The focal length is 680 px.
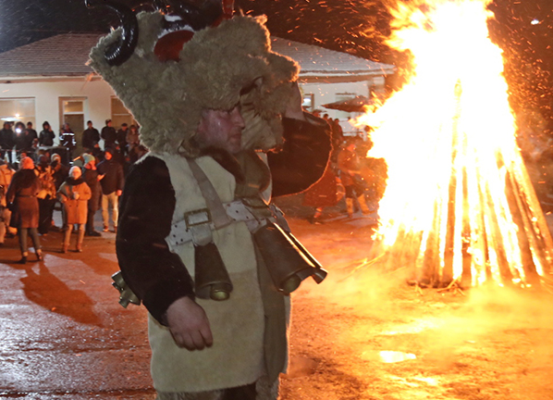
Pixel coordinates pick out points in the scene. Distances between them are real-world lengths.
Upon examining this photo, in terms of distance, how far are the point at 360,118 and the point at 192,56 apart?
21.7 m

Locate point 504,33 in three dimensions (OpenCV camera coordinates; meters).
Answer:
(8.44, -6.18, 26.93)

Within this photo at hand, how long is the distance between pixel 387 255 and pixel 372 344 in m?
3.21

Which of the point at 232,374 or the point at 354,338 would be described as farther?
the point at 354,338

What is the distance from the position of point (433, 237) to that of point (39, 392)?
18.8 ft

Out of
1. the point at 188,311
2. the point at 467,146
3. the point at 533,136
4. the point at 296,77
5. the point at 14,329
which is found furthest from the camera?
the point at 533,136

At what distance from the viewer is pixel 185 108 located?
8.45ft

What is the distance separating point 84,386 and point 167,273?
130 inches

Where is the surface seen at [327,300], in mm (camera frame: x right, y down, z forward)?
(616, 1227, 8348)

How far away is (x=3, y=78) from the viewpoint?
2671cm

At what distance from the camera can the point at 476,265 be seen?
9.01 meters

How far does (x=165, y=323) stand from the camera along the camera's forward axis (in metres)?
2.31

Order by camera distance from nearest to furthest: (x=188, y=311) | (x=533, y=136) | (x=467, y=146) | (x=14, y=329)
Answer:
1. (x=188, y=311)
2. (x=14, y=329)
3. (x=467, y=146)
4. (x=533, y=136)

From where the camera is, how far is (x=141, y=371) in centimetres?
554

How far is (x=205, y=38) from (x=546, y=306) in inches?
261

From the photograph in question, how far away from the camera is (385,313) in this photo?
7.76 m

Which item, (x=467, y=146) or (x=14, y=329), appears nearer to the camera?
(x=14, y=329)

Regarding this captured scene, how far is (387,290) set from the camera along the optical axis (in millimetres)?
8932

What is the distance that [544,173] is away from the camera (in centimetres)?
1897

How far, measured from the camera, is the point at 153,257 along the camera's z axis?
238cm

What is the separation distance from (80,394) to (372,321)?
11.4ft

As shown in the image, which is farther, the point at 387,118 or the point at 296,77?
the point at 387,118

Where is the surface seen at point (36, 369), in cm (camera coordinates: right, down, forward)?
(-207, 147, 562)
